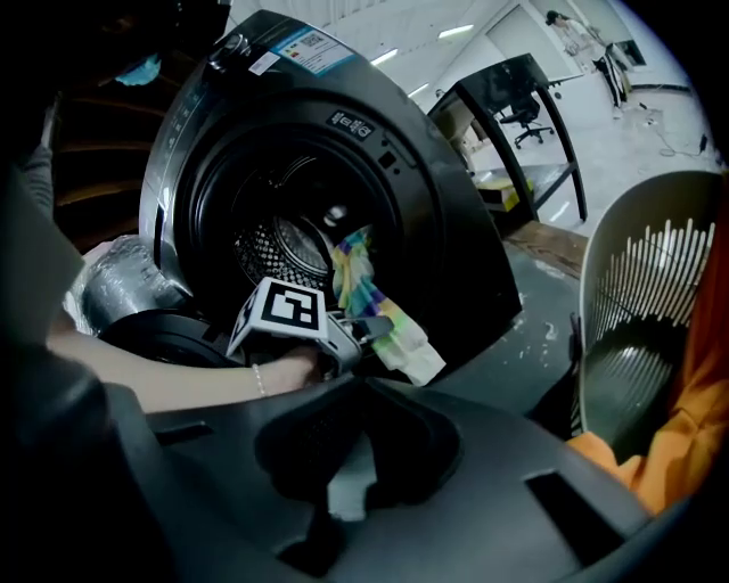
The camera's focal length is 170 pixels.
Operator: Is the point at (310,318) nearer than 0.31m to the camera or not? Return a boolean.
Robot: true
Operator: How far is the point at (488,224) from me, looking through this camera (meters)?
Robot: 0.232m
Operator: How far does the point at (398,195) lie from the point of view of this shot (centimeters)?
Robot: 21.3cm
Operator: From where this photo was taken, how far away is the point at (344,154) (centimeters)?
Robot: 18.5cm
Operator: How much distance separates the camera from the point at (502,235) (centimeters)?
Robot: 57.4cm
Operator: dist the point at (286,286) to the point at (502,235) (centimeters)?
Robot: 78.8cm
